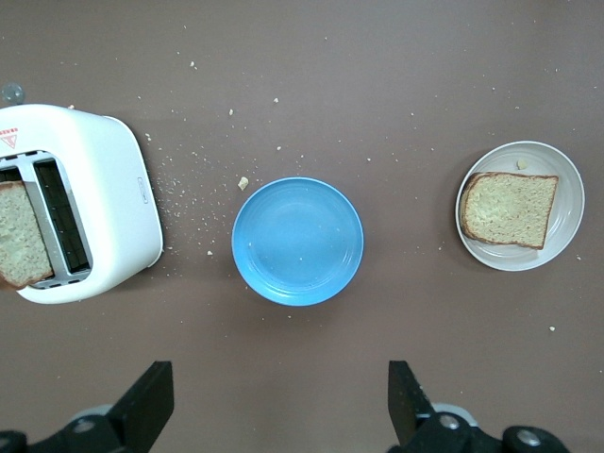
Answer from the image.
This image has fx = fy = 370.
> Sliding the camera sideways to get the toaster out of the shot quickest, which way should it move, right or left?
right
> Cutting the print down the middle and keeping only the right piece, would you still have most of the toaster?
no
